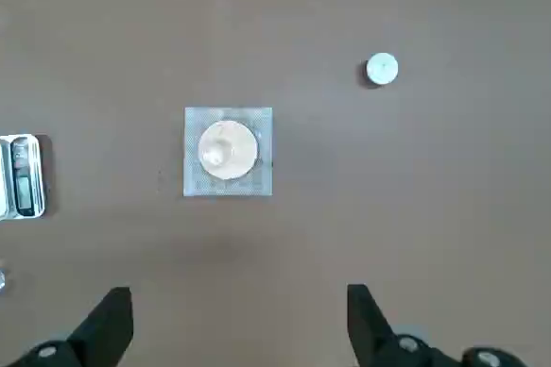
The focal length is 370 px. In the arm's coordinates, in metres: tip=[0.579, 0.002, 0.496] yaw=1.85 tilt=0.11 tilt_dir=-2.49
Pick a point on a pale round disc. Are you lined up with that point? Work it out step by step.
Pale round disc: pixel (227, 144)
Going straight down, the gripper lands at: (268, 193)
Offset right in the image ≈ -0.056 m
Offset up in the image ≈ 0.070 m
Image right, in the arm's axes = (cos(yaw), sin(yaw)) = (cos(1.85), sin(1.85)) = (-0.276, 0.961)
Image up, in the arm's axes = (-sin(yaw), cos(yaw)) = (-0.961, -0.276)
Move = offset right × image right + offset up × image up = -0.056 × (-0.276, 0.961) + 0.070 × (-0.961, -0.276) = (-0.052, -0.073) m
Goal = tip + move = (0.579, 0.002) + (-0.052, -0.073) = (0.527, -0.071) m
Distance to move = √((-0.052)² + (-0.073)²) = 0.090 m
Lined up (within 0.02 m)? 0.090 ≥ 0.02, so no
